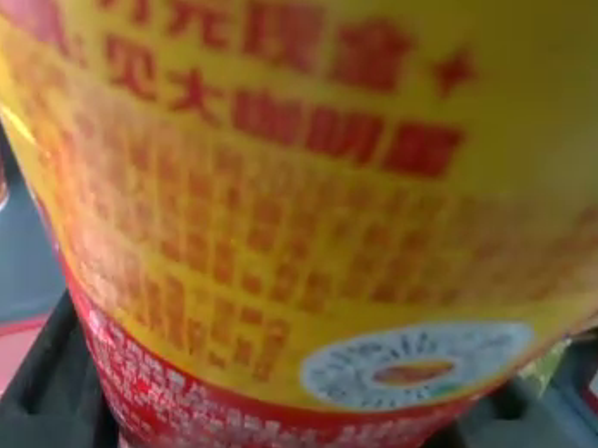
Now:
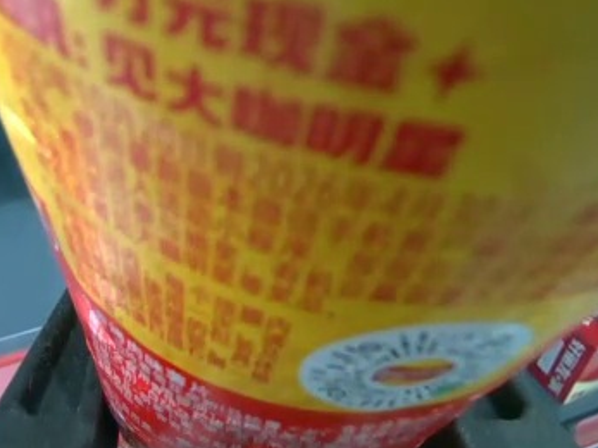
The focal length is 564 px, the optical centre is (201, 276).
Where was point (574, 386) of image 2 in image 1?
out of view
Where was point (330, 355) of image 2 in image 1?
on the gripper
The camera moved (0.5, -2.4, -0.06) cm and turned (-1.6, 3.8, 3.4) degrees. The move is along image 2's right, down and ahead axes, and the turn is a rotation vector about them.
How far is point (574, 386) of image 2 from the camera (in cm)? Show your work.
Match in image 1: out of view, so can't triangulate
Estimated depth ~ 67.1 cm
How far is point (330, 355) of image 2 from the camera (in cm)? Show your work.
Match in image 1: it moves with the camera, so can't triangulate
Estimated depth ~ 5.1 cm
